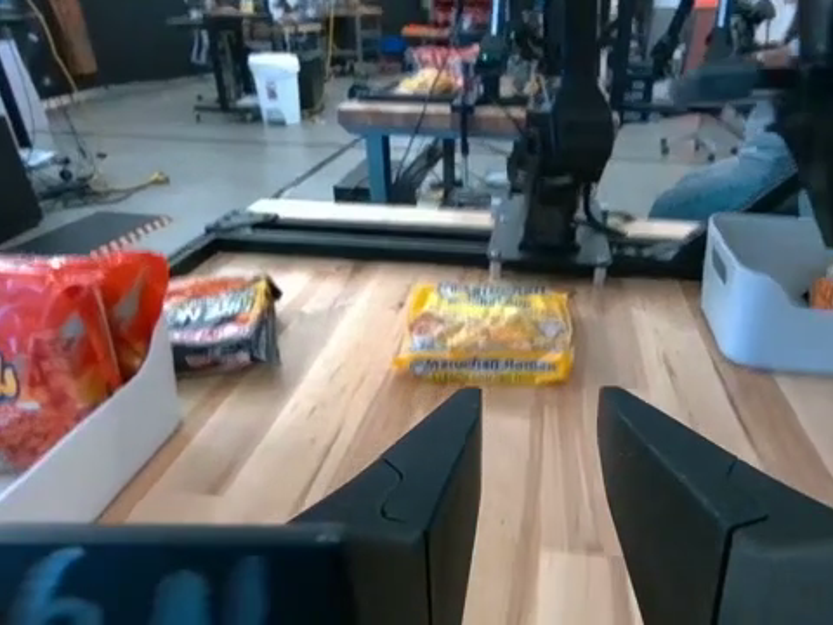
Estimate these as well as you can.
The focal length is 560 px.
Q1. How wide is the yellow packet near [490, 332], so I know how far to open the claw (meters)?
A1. 0.125

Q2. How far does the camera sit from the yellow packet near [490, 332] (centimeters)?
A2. 42.2

